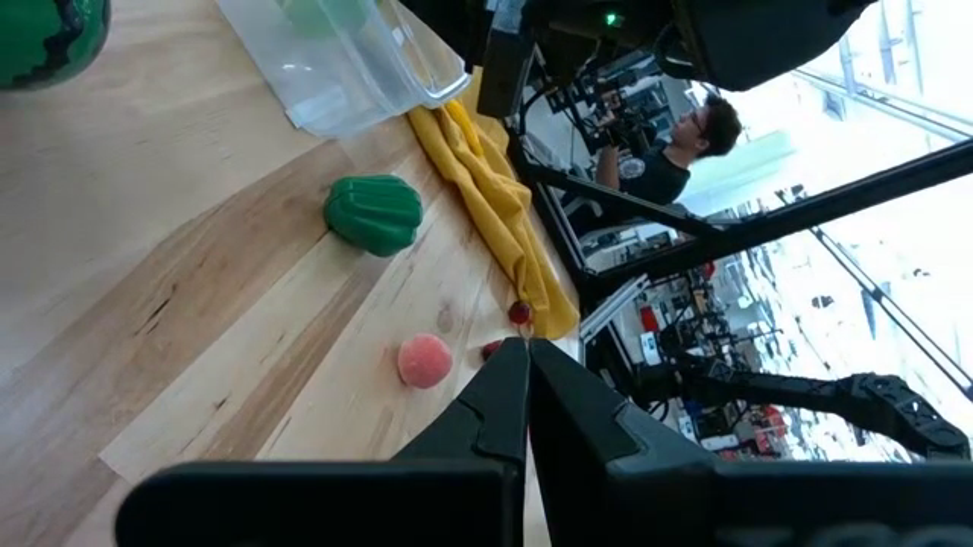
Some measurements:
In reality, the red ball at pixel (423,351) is 3.2 cm wide.
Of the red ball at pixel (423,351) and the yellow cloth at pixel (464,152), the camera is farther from the yellow cloth.
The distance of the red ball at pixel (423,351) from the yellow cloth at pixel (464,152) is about 25.6 cm.
